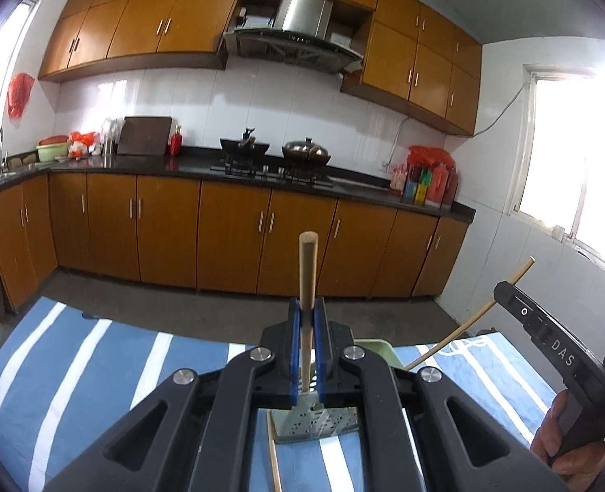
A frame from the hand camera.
The direct distance between the wooden chopstick @ x=308, y=272 and the spot at x=483, y=187 works out to 204 centimetres.
The camera sees the spot at x=338, y=312 at a depth of 158 centimetres.
A straight line from the spot at x=338, y=312 to the pale green perforated utensil holder @ x=319, y=422 would be 138 centimetres long.
Subtracting the depth of the wooden chopstick @ x=308, y=272 from that of the pale green perforated utensil holder @ x=319, y=422 gives 14 centimetres.
Relative to the camera, the spot at x=483, y=187 sits at a depth of 152 centimetres.
Between the spot at x=281, y=302 and the spot at x=349, y=381, the one closer to the camera is the spot at x=349, y=381.
Looking at the spot at x=299, y=403 and the spot at x=387, y=167, what sits nearer the lens is the spot at x=299, y=403.
In this image, the depth of the spot at x=206, y=338 is roughly 115 centimetres.
